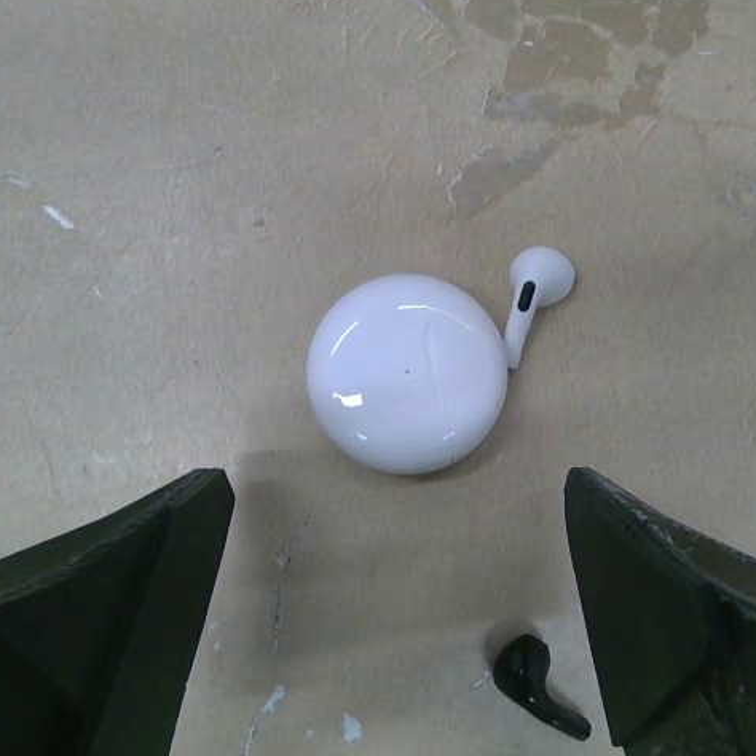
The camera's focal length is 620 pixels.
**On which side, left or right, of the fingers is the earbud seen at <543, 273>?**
right

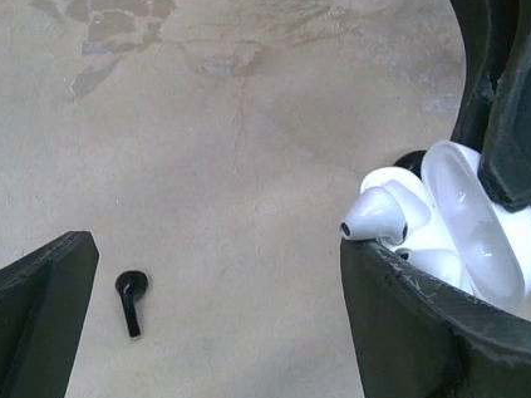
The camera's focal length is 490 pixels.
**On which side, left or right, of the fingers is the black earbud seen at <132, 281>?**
left

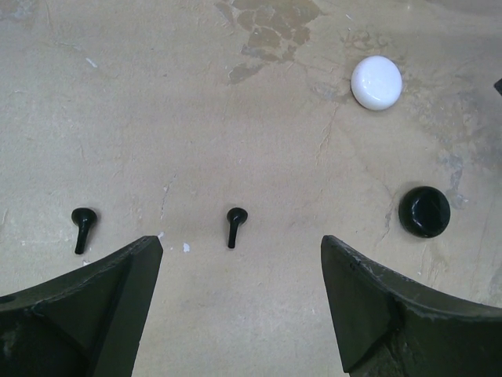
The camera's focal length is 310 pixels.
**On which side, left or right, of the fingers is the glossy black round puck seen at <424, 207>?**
right

